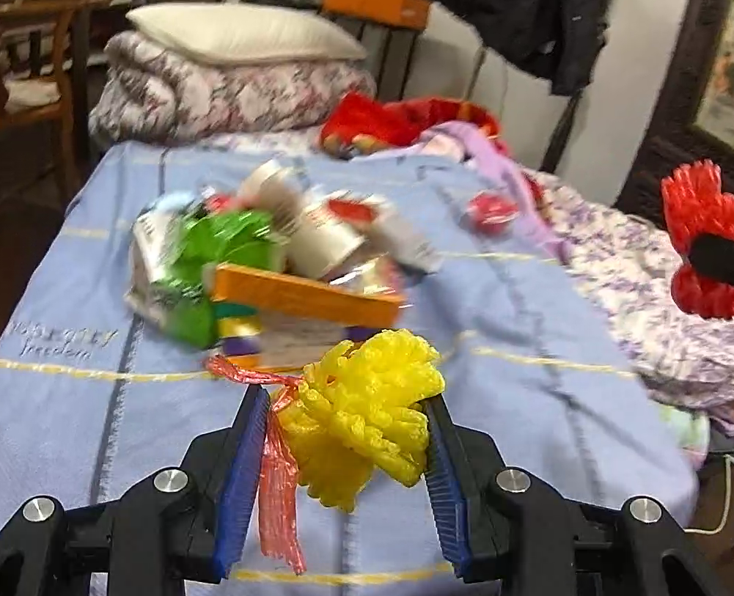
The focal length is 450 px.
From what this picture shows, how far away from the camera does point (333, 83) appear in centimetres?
125.6

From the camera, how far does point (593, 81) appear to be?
1.30 metres

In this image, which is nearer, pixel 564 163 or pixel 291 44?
pixel 291 44

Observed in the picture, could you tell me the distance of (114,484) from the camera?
187 mm

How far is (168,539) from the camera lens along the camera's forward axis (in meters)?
0.06

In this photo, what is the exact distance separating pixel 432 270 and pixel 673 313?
0.54 m

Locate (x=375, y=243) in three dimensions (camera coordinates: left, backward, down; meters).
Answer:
(-0.006, -0.315, -0.038)

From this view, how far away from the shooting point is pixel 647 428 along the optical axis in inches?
11.61

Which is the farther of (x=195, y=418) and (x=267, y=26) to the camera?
(x=267, y=26)

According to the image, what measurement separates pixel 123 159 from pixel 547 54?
3.500 feet

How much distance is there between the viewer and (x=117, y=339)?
0.856 ft

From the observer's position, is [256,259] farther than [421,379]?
Yes

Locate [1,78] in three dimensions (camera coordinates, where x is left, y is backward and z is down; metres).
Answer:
(0.782, -0.646, -0.469)

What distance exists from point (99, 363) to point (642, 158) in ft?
4.55

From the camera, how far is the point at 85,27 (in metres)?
1.18

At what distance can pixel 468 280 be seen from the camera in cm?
39.5

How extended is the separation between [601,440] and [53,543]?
0.32 metres

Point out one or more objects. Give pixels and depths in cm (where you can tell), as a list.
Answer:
- pillow [244,33]: 100.5 cm
- yellow foam net [365,410]
- blue bedspread [526,399]: 29.5 cm
- red plastic strip [281,487]: 11.0 cm
